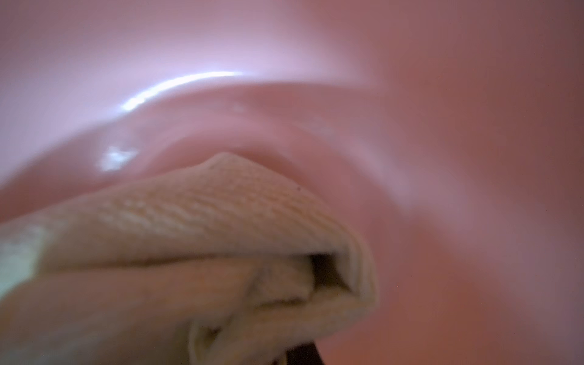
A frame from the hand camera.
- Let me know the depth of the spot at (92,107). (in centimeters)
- It's 6.3 cm away.
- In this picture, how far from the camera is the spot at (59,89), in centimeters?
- 5.7 cm or so.
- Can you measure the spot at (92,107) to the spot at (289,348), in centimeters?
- Close to 9.8 cm.
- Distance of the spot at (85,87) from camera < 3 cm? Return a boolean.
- False
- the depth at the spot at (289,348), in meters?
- Depth: 0.072 m.
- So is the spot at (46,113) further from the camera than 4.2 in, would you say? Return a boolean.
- False
